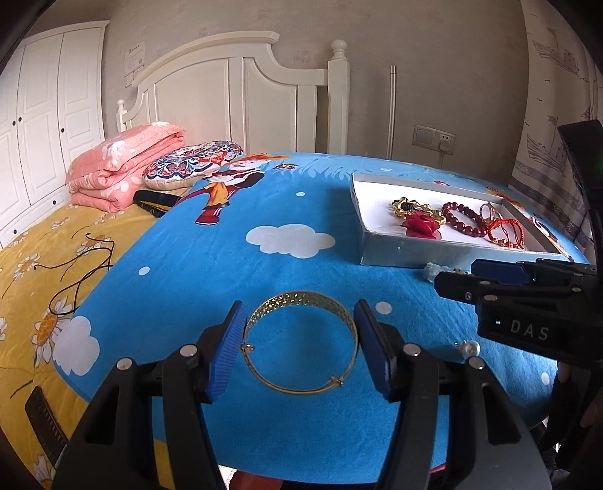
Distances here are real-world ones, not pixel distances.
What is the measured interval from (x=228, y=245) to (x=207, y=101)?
40.24 inches

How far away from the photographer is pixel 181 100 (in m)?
0.908

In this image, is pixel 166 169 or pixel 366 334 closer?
pixel 366 334

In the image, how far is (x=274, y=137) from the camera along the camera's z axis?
0.890m

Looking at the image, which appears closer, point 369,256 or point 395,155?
point 369,256

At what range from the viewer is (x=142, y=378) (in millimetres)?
58

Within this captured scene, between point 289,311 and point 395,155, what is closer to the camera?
point 289,311

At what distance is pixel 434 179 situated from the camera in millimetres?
427

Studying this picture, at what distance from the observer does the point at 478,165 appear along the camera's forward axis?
27.24 inches

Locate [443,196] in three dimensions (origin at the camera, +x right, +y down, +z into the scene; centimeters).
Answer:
(21.8, -7.8, 30.2)

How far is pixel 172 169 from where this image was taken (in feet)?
1.952

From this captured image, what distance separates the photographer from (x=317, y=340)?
0.451 ft

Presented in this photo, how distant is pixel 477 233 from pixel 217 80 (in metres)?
1.115

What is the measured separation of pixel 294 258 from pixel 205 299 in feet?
0.278

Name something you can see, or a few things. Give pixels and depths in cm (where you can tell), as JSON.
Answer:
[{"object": "gold bangle", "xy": [300, 341]}, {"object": "blue blanket", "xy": [226, 271], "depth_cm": 19.1}]

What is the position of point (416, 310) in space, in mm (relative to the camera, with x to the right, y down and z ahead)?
(86, 46, 154)

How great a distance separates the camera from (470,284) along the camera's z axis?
0.372ft

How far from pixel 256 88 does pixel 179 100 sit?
473 millimetres
